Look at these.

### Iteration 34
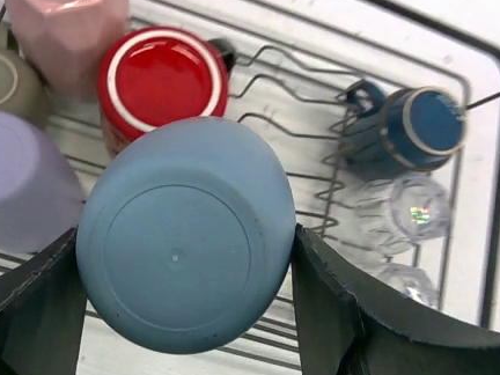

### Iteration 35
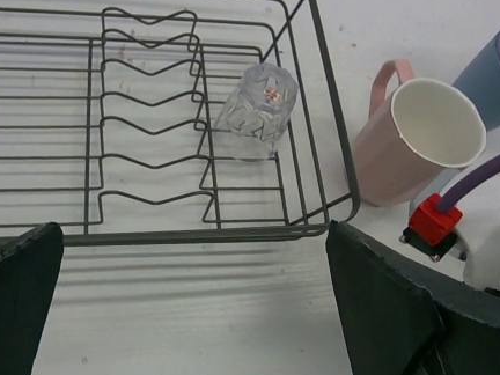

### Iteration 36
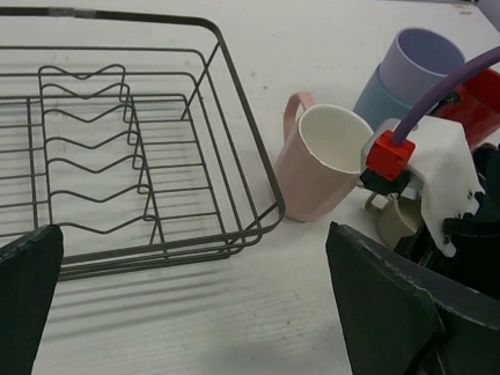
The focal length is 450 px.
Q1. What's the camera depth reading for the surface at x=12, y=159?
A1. 43.7 cm.

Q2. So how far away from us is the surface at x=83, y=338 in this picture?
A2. 36.6 cm.

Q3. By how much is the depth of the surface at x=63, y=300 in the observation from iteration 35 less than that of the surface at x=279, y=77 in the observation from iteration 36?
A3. 28.0 cm.

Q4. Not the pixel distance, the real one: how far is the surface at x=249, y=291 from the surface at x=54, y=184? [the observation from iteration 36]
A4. 21.9 cm.

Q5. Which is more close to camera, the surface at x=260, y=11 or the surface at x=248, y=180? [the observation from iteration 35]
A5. The surface at x=248, y=180.

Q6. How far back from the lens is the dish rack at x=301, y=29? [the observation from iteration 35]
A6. 52.8 cm.

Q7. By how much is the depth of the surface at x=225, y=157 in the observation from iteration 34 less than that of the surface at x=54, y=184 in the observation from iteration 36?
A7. 32.0 cm.

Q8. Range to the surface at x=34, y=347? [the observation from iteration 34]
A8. 9.0 cm.

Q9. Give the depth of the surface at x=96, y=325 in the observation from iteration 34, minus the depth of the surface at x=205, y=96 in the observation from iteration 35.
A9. -11.9 cm.

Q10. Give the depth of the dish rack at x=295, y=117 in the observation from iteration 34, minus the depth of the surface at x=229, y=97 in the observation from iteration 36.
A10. -16.4 cm.

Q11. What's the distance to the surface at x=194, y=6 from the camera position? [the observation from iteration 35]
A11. 50.5 cm.

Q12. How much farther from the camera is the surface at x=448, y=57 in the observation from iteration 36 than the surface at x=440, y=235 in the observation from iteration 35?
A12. 26.2 cm.

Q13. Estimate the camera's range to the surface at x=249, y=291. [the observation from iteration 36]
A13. 43.5 cm.

